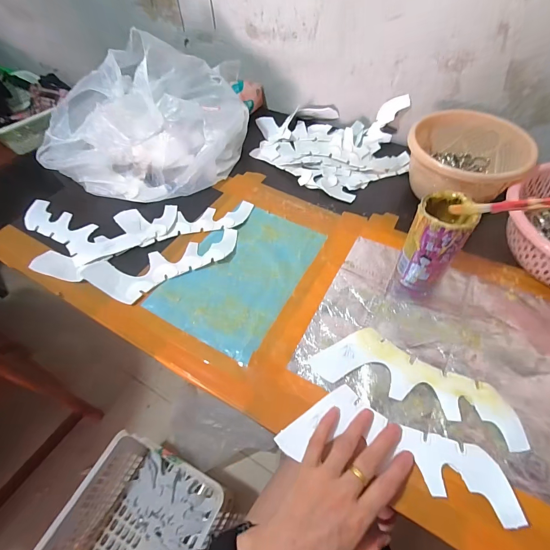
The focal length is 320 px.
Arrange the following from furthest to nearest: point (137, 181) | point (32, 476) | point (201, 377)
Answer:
point (32, 476)
point (137, 181)
point (201, 377)

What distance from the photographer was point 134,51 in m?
0.582

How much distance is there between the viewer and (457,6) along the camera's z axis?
47.0 cm

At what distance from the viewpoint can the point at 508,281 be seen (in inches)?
17.56

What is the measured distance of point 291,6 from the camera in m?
0.581

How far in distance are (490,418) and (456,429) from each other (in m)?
0.040

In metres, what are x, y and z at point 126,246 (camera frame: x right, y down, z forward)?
(-0.225, -0.043, 0.488)

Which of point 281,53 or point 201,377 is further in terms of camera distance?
point 281,53

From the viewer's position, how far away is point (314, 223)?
522mm

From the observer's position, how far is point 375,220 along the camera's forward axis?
52.6 centimetres

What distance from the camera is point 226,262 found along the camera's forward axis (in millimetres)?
474

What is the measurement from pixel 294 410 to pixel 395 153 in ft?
1.669

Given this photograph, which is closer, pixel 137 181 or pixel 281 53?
pixel 137 181

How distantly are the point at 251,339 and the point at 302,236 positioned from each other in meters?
0.185

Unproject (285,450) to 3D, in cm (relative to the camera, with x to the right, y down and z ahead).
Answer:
(1.0, 18.0, 33.0)

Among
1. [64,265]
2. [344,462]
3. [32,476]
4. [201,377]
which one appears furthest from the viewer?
[32,476]

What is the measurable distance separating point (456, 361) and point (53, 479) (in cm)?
113.7

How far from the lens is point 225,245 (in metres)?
0.491

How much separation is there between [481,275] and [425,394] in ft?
0.672

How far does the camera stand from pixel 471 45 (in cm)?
49.1

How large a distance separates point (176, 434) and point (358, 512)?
2.789 feet

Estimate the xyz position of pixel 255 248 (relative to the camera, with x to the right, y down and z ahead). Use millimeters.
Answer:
(-29, -40, 485)

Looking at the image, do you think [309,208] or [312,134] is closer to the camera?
[309,208]
